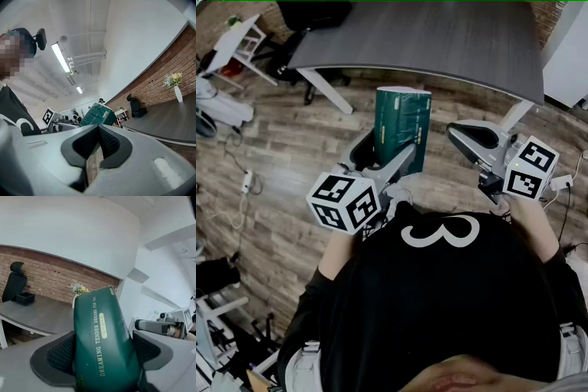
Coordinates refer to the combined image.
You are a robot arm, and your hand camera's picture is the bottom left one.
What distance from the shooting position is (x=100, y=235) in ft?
3.43

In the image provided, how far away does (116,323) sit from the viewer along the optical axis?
0.08 meters

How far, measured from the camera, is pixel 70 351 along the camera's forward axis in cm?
7.1

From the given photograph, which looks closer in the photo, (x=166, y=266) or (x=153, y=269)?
(x=153, y=269)

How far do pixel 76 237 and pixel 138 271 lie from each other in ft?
3.60

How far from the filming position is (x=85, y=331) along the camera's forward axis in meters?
0.08

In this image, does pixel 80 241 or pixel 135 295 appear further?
pixel 135 295

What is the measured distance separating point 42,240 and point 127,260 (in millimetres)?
1380

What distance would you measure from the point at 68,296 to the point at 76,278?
31.2cm

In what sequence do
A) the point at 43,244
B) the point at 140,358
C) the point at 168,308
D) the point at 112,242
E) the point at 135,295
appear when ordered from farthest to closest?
1. the point at 168,308
2. the point at 135,295
3. the point at 112,242
4. the point at 43,244
5. the point at 140,358

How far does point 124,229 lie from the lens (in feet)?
3.65

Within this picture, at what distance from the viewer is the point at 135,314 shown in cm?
146.4

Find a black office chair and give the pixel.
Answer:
[17,280]

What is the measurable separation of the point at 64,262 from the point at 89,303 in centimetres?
124.1

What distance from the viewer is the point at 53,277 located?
1.10 m

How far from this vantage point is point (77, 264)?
1.16m

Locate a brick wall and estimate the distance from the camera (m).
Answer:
(42,275), 1.049 m

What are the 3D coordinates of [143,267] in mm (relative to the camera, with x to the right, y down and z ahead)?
(724, -438, 1054)

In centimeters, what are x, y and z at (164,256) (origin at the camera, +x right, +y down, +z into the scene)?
(163.8, -96.5, 136.0)
